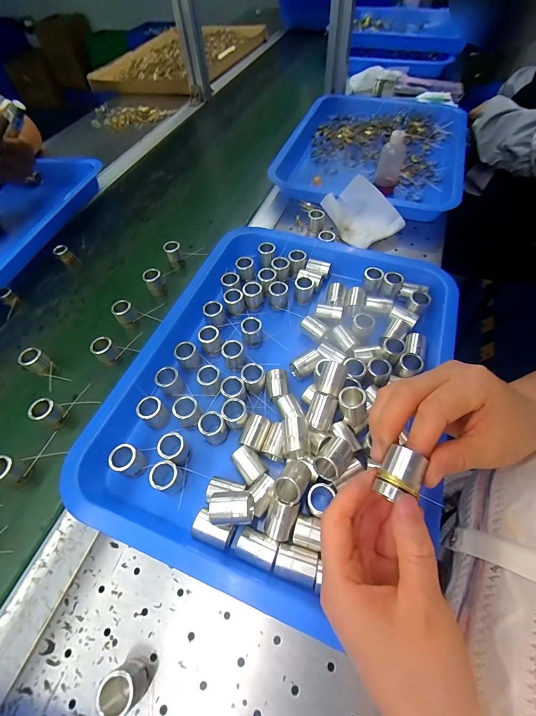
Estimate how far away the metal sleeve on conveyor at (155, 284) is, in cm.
41.8
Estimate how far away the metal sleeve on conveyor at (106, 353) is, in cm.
35.9
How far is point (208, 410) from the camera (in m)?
0.30
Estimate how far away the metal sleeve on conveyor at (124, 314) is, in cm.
38.9
